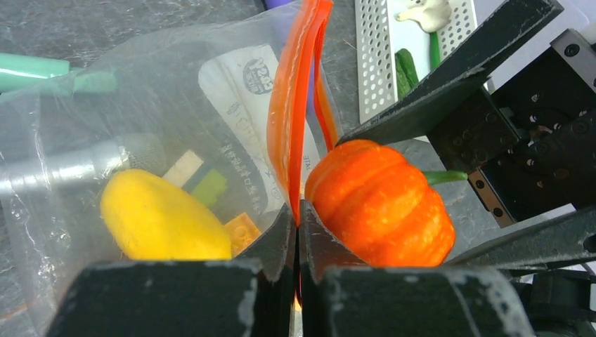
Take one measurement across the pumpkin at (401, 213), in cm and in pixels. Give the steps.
Real size ≈ 7.3 cm
Endpoints: (307, 181), (454, 231)
Apparent size = √((454 - 307)² + (231 - 181)²) = 155 px
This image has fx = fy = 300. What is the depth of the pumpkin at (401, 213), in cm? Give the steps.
Depth = focal length · real size / apparent size = 300 · 7.3 / 155 = 14.1 cm
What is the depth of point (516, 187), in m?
0.181
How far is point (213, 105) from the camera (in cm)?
33.6
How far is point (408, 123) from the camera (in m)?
0.180
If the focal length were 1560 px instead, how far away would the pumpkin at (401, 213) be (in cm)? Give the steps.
Depth = focal length · real size / apparent size = 1560 · 7.3 / 155 = 73.5 cm
